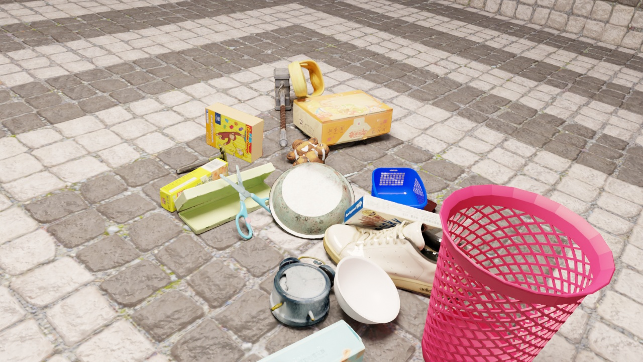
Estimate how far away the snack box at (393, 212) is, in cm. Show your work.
Edges: (345, 212), (441, 226)
Actual size ≈ 16.5 cm
Size in the image = sqrt((441 - 345)^2 + (226 - 212)^2) = 97 px
Focal length ≈ 460 px
Distance from the camera = focal length * actual size / size in the image = 460 * 16.5 / 97 = 78.2 cm
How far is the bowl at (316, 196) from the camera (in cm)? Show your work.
Edges: (269, 200), (354, 200)
Actual size ≈ 15.3 cm
Size in the image = 354 - 269 = 85 px
Distance from the camera = focal length * actual size / size in the image = 460 * 15.3 / 85 = 82.8 cm
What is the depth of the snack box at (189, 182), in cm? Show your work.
Edges: (160, 203), (227, 166)
Actual size ≈ 14.5 cm
Size in the image = sqrt((227 - 160)^2 + (203 - 166)^2) = 77 px
Distance from the camera = focal length * actual size / size in the image = 460 * 14.5 / 77 = 86.6 cm
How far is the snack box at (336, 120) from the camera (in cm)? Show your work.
Edges: (293, 124), (392, 109)
Actual size ≈ 24.0 cm
Size in the image = sqrt((392 - 293)^2 + (124 - 109)^2) = 100 px
Distance from the camera = focal length * actual size / size in the image = 460 * 24.0 / 100 = 110.4 cm
